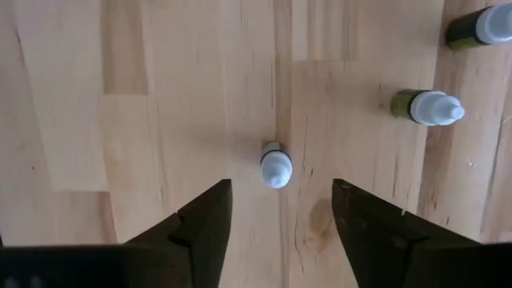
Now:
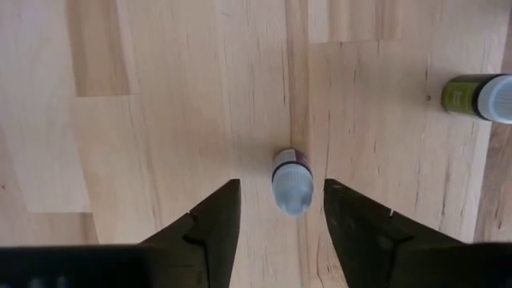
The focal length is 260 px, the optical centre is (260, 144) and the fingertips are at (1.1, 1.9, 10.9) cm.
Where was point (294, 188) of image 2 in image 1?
[277, 170]
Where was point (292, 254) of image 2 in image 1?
[275, 226]
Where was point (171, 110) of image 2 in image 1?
[181, 108]
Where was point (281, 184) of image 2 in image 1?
[267, 167]
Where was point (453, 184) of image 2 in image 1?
[400, 173]
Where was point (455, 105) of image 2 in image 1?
[399, 112]
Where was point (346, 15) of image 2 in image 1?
[320, 40]
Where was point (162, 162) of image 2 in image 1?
[171, 151]
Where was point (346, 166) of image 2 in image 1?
[319, 156]
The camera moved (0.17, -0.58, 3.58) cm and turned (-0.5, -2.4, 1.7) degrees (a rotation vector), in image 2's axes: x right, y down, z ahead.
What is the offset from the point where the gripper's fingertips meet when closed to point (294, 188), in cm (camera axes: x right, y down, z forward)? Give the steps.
Same point in image 1: (277, 170)
Lens distortion: small
With the camera's turn undone = (277, 170) rotated by (0.5, 2.4, -1.7) degrees = (289, 167)
Shift in y = 167 - 188 = -21 px
Pixels from centre = 167 - 144 = 23 px
Depth = (focal length · move down - pixels from centre · move ahead) / shift = (260 · (-0.58) - 23 · 3.58) / (-21) = (-150.8 - 82.34) / (-21) = -233.14 / (-21) = 11.1 cm
Right of the camera = (x - centre x) · depth / focal length = (294 - 260) · 11.1 / 260 = 1.5 cm
Down from the camera = (y - centre y) · depth / focal length = (188 - 144) · 11.1 / 260 = 1.9 cm
From the fingertips = (right, down, depth) - fingertips = (1.5, 1.9, 11.1) - (1.1, 1.9, 10.9) = (0.4, 0.0, 0.2) cm
Between the fingers? yes
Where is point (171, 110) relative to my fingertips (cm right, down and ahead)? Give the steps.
Same point in image 1: (181, 108)
Lens distortion: small
With the camera's turn undone = (181, 108) rotated by (0.5, 2.4, -1.7) degrees = (192, 108)
Shift in x = 192 - 171 = 21 px
Pixels from centre = 192 - 260 = -68 px
Depth = (focal length · move right - pixels from centre · move ahead) / shift = (260 · 0.17 - (-68) · 3.58) / 21 = (44.2 - (-243.44)) / 21 = 287.64 / 21 = 13.7 cm
Right of the camera = (x - centre x) · depth / focal length = (171 - 260) · 13.7 / 260 = -4.7 cm
Down from the camera = (y - centre y) · depth / focal length = (110 - 144) · 13.7 / 260 = -1.8 cm
From the fingertips = (right, down, depth) - fingertips = (-4.7, -1.8, 13.7) - (1.1, 1.9, 10.9) = (-5.8, -3.7, 2.8) cm
Between the fingers? no
